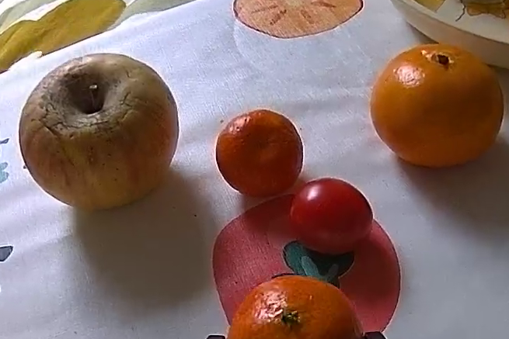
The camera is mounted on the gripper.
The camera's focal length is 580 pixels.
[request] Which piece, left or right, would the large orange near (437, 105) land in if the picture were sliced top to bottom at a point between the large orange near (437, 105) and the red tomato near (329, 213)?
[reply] right
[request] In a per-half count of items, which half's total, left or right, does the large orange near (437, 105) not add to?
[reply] left
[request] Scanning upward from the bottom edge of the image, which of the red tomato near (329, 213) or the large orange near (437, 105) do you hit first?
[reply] the red tomato
